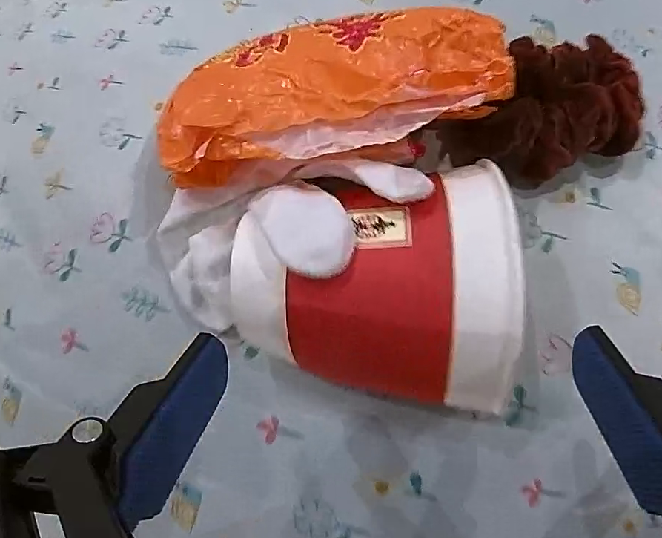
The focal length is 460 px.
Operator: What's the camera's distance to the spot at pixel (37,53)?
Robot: I'd estimate 23 centimetres.
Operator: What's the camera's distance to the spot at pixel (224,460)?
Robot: I'd estimate 16 centimetres.
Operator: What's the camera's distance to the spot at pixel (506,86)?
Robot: I'd estimate 14 centimetres.
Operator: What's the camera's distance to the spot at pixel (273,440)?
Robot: I'd estimate 16 centimetres.
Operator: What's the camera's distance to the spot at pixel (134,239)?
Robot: I'd estimate 19 centimetres.
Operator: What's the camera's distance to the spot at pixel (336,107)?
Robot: I'd estimate 13 centimetres.
